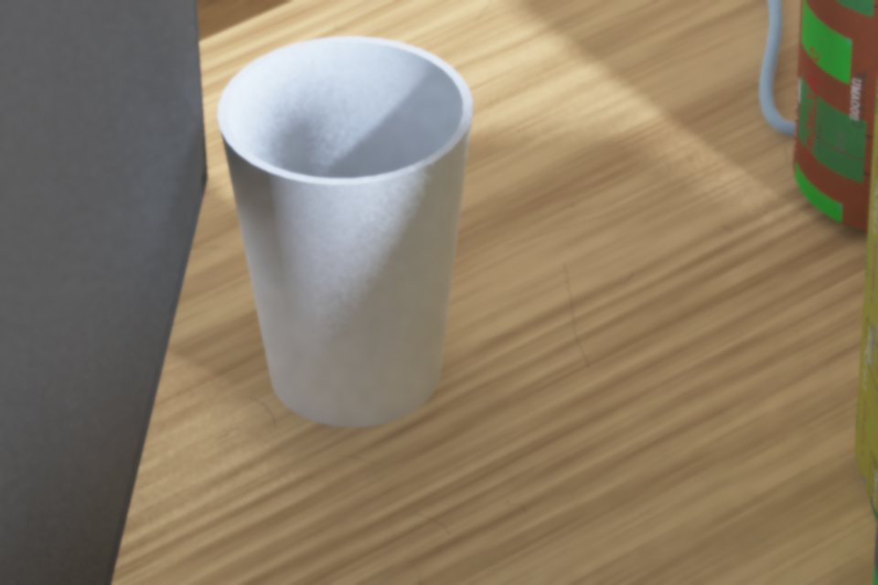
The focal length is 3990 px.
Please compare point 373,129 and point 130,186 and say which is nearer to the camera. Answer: Point 130,186, it seems.
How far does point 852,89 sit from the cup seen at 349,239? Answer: My estimate is 0.20 meters.
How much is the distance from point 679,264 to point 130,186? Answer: Straight line: 0.31 meters.
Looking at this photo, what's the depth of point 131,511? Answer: Somewhere near 1.30 meters.
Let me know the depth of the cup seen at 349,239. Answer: The camera is 1.27 meters from the cup seen at 349,239.
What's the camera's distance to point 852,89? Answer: Roughly 1.37 meters from the viewpoint.
